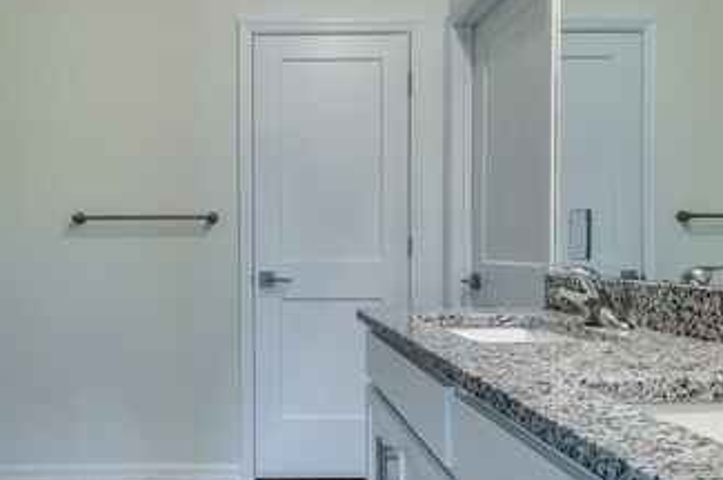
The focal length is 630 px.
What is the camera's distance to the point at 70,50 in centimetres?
242

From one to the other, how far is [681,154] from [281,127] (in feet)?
5.26

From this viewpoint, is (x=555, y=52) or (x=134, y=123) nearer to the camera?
(x=555, y=52)

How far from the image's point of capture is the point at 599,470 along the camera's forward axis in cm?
59

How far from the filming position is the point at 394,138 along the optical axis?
8.77 ft

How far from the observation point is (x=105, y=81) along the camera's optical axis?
8.03ft

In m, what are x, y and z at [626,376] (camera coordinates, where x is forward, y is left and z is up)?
(0.90, -0.34, -0.18)

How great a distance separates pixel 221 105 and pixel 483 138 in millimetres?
1054

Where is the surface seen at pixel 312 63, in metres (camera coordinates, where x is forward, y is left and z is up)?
(2.62, 0.22, 0.74)

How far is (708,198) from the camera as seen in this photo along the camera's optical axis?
1.31 metres

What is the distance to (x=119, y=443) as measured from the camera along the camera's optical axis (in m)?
2.48

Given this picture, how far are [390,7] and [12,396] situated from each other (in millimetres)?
2258

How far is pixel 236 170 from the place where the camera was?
255 centimetres

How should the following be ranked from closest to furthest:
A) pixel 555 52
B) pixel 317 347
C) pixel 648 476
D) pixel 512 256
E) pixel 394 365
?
pixel 648 476 → pixel 394 365 → pixel 555 52 → pixel 512 256 → pixel 317 347

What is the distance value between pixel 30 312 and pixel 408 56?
1.90m

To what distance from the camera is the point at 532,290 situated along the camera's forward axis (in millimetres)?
2065

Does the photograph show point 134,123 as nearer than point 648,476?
No

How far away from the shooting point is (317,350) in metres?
2.65

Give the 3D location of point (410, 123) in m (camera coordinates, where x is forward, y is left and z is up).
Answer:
(2.67, -0.18, 0.49)

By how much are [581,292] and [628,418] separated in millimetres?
963

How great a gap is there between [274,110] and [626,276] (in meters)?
1.56

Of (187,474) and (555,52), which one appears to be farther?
(187,474)

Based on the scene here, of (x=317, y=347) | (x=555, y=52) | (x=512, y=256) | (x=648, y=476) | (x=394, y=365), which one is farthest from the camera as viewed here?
(x=317, y=347)
